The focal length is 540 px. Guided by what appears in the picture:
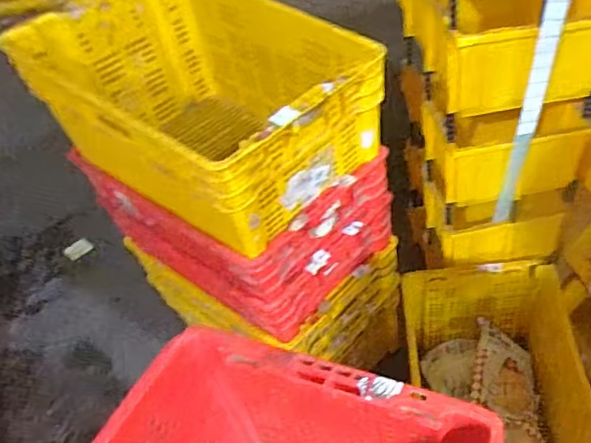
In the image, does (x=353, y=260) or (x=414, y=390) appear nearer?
(x=414, y=390)

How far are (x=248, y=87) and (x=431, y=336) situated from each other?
81.3 centimetres

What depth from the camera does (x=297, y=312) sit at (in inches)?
44.00

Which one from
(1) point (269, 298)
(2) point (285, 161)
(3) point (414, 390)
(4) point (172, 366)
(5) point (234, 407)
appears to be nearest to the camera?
(3) point (414, 390)

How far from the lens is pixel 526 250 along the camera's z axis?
1.511 meters

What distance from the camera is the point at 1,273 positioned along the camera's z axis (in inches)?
82.40

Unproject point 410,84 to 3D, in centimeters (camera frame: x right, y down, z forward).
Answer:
(32.4, -37.7, 149.6)

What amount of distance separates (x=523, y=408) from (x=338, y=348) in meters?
0.515

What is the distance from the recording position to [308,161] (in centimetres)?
97.2

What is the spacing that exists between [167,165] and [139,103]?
42.3 cm

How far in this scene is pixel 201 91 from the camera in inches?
55.11

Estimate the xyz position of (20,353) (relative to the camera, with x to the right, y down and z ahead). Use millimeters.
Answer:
(-905, 461, 2048)

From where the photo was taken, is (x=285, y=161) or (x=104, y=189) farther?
(x=104, y=189)

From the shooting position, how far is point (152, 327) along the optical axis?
1688 mm

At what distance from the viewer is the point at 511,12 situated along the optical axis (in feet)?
4.527

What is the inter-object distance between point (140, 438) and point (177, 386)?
0.224 feet

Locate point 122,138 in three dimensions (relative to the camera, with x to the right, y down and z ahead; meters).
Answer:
(-0.264, -0.129, 0.965)

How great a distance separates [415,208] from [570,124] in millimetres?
662

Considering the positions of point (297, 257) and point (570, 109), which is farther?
point (570, 109)

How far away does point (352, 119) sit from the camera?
100.1 cm

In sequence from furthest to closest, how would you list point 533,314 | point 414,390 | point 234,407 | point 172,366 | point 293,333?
point 533,314 → point 293,333 → point 234,407 → point 172,366 → point 414,390

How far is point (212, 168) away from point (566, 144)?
104.2cm

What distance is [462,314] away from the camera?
141.6 cm
